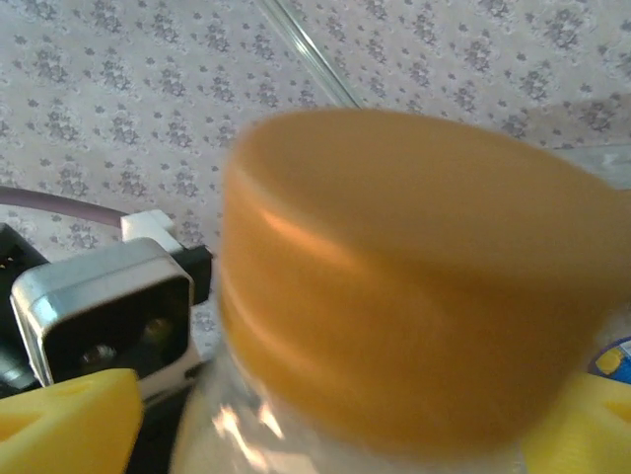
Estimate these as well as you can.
Pick the nearer of pixel (616, 406) and pixel (104, 275).
Pixel (616, 406).
Which is farther from the spot the photo was taken from, pixel (100, 166) or pixel (570, 90)?
Pixel (100, 166).
Looking at this photo, what's the depth of pixel (422, 35)? Roughly is fine. Spell it out.
Fifty-seven centimetres.
Between pixel (493, 40) and pixel (422, 35), how far is it? Roughly is fine. Spell it out.
Eleven centimetres.
Please report the distance between the lens and pixel (435, 64). Roughly is fine. Spell it out.
Sixty centimetres.
